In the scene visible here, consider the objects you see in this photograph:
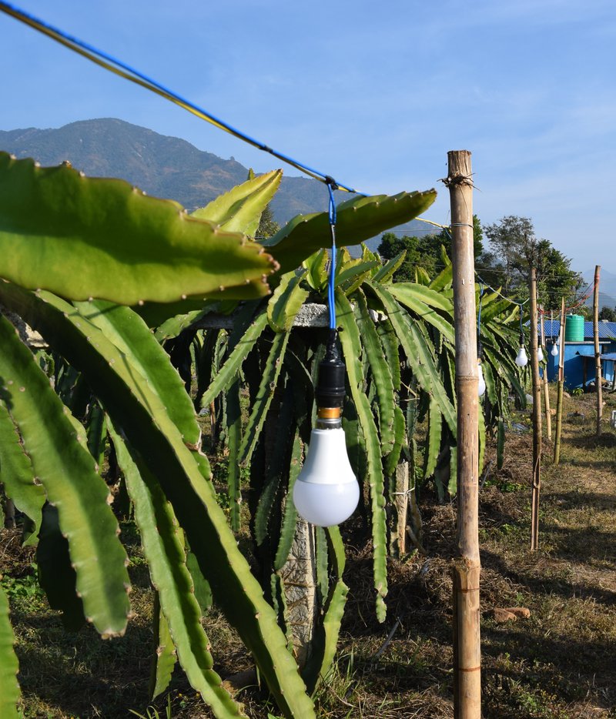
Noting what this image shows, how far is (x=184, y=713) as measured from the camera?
2891mm

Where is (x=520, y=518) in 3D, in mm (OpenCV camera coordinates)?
(1886, 1408, 5797)

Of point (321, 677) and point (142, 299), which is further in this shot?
point (321, 677)

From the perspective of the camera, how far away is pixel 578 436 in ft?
31.9

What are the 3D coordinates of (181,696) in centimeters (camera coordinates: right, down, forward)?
(-58, 154, 299)

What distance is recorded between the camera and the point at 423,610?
3936mm

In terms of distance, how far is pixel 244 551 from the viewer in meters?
4.87

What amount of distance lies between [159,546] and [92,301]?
0.42 meters

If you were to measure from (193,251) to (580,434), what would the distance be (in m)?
10.1

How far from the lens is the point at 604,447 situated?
882 centimetres

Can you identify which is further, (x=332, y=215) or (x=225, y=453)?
(x=225, y=453)

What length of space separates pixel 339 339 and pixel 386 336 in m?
0.53

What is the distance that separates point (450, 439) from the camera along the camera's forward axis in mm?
4023

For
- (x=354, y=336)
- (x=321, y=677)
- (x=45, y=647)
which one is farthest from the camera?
(x=45, y=647)

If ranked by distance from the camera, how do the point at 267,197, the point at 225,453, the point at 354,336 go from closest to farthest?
the point at 267,197 → the point at 354,336 → the point at 225,453

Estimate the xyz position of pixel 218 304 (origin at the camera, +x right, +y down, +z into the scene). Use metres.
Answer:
(-0.31, -0.19, 2.29)

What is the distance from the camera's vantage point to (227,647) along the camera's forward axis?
3.43 m

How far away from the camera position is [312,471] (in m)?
1.36

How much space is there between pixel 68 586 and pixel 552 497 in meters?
6.01

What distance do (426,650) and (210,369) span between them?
6.40 ft

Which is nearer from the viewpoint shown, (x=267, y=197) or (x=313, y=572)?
(x=267, y=197)

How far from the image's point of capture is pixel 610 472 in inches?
295

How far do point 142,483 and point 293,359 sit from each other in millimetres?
1447
